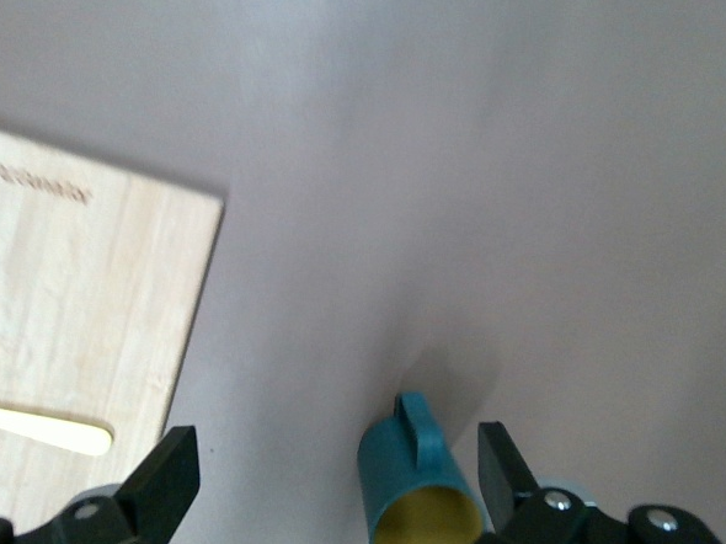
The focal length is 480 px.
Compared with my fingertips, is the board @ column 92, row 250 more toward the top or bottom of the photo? top
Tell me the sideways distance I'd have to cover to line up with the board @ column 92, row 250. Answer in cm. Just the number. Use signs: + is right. -17.8
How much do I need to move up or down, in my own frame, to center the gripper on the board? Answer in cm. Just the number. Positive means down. -4.4
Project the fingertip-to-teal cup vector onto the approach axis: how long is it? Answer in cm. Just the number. 14.2
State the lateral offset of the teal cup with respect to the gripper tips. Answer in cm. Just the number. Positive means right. 3.5
